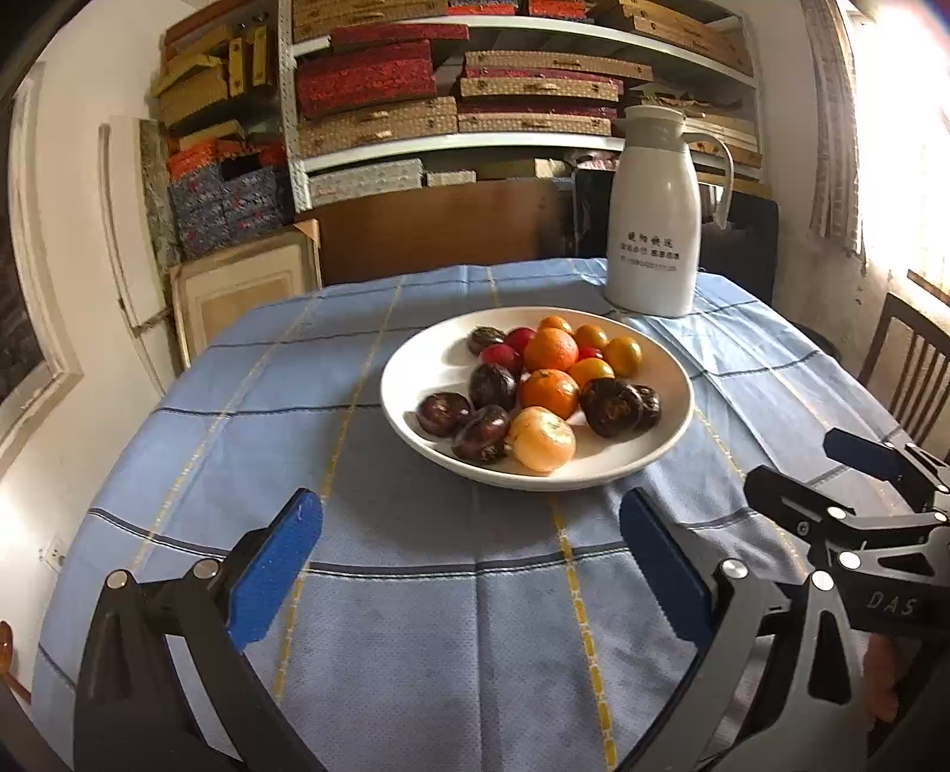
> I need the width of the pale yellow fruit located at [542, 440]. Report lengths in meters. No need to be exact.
0.04
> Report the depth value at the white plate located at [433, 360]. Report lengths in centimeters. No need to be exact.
35
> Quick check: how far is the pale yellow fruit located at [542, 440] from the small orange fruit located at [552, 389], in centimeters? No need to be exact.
5
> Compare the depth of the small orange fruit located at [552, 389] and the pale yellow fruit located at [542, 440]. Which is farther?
small orange fruit
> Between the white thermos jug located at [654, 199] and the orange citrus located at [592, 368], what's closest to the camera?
orange citrus
